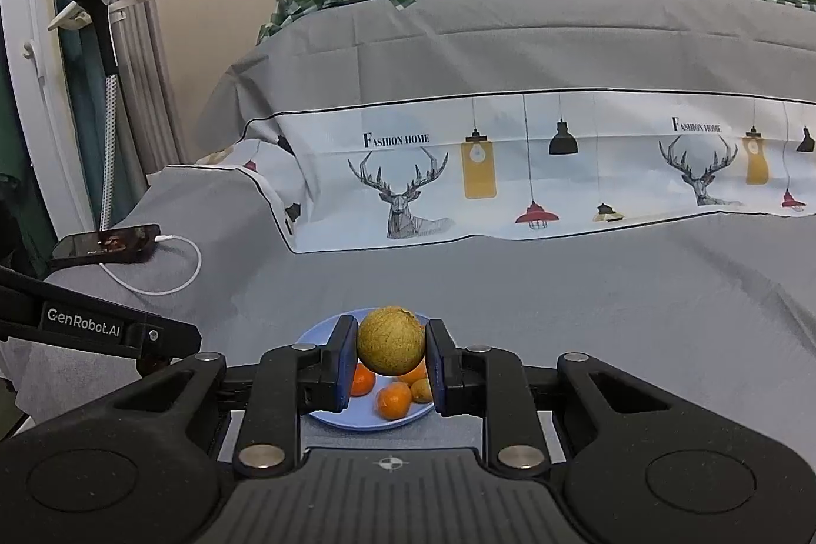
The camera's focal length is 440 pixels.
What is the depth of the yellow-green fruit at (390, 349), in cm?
13.2
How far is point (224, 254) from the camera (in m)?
0.590
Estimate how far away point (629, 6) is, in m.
0.695
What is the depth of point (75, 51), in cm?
82.0
